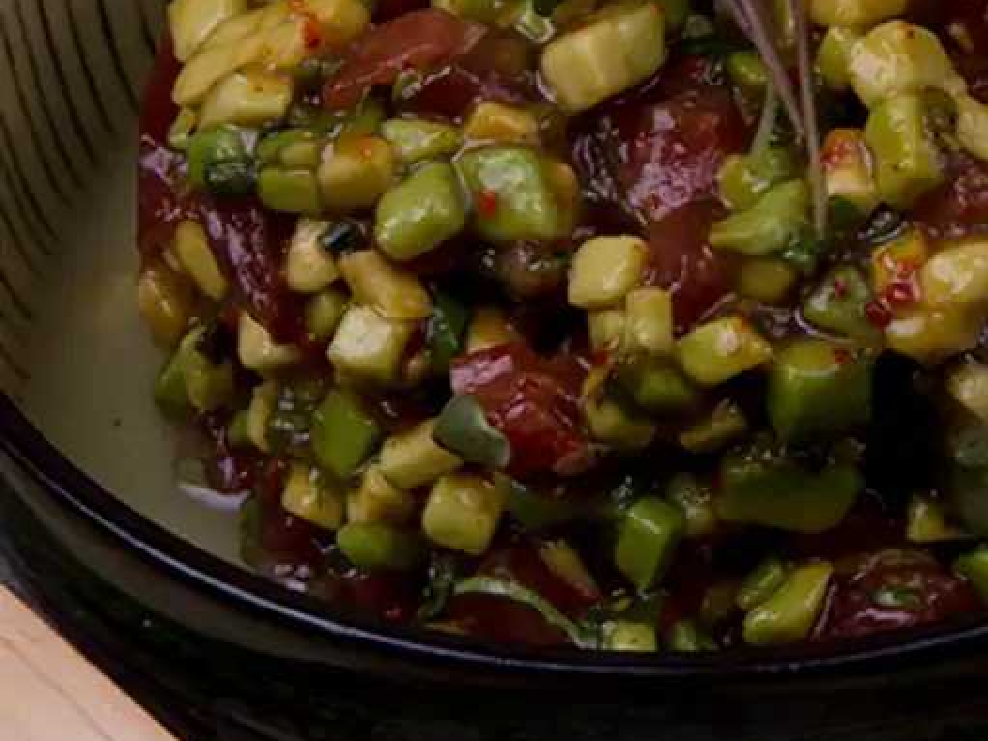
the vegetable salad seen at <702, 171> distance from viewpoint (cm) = 30
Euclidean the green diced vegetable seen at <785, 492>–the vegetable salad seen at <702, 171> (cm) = 3
